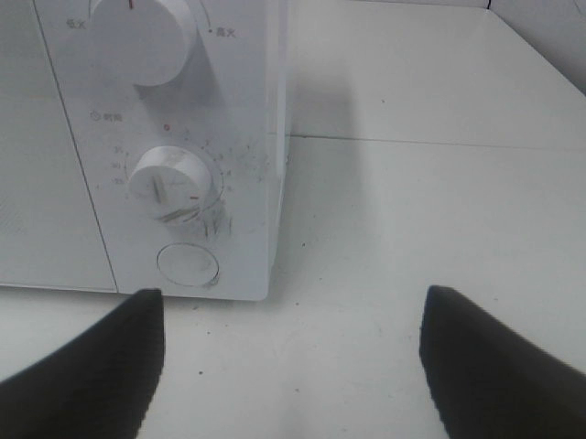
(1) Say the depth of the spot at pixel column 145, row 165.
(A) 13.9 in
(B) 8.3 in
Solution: B
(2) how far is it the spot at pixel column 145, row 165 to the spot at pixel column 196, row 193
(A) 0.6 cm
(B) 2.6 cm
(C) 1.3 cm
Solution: B
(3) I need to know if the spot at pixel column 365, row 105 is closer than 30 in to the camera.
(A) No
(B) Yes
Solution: B
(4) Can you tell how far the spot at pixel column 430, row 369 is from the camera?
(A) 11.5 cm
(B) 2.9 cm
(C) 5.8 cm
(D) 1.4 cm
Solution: A
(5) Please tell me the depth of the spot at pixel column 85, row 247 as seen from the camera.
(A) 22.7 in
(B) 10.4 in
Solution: B
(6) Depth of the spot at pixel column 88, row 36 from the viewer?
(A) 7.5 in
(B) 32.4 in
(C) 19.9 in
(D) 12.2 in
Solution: A
